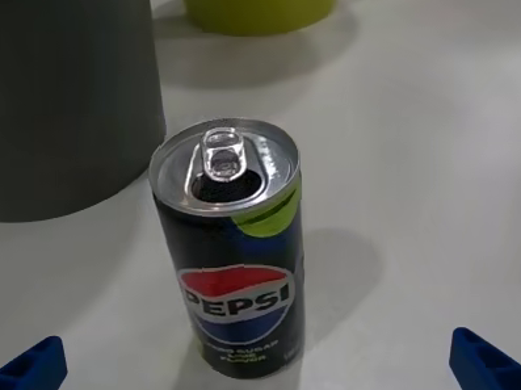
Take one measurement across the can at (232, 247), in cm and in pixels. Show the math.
True size ≈ 4.8 cm
Edge pixels: (170, 250), (302, 245)
Size in the image = √((302 − 170)² + (250 − 245)²) = 132 px
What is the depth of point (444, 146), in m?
0.338
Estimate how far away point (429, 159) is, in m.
0.330
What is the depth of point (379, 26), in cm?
47.7
